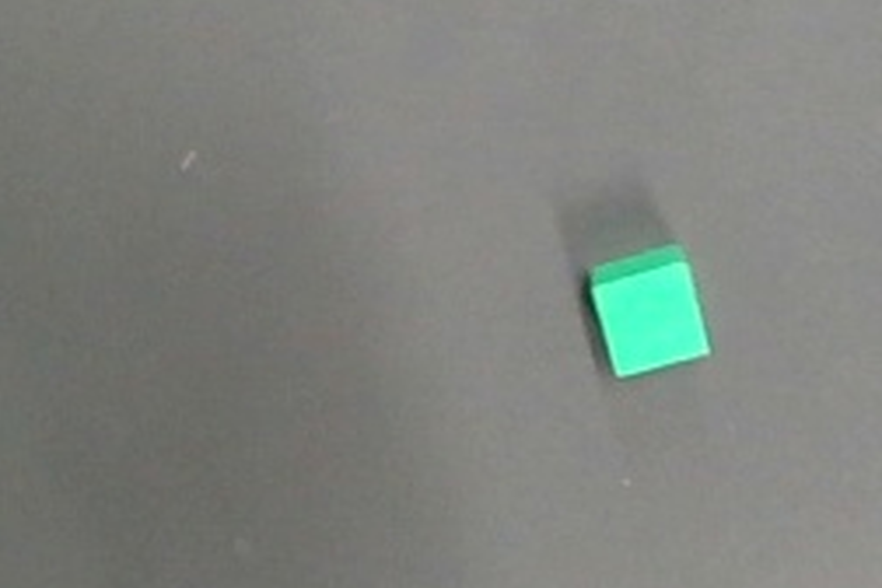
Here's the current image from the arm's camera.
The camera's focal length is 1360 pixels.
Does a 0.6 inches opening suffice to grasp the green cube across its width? no
